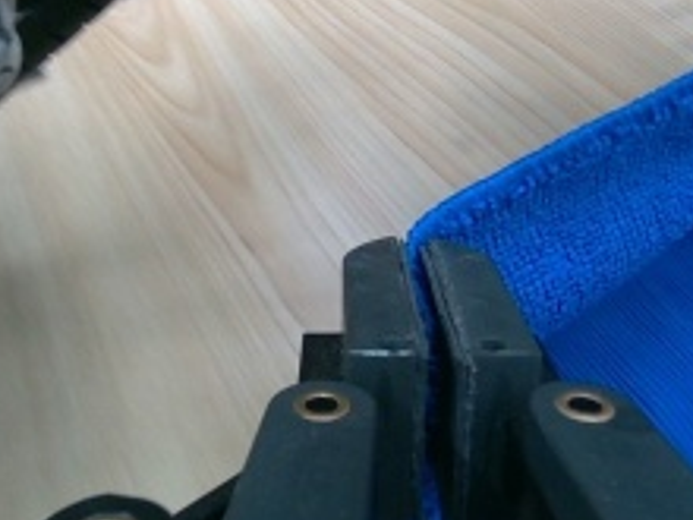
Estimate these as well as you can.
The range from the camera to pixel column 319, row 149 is 0.238 m.
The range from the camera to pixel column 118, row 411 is 0.182 m.
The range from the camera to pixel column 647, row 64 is 0.252 m.
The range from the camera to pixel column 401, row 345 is 0.077 m.
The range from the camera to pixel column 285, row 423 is 0.067 m.
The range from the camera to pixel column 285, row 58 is 0.272 m.
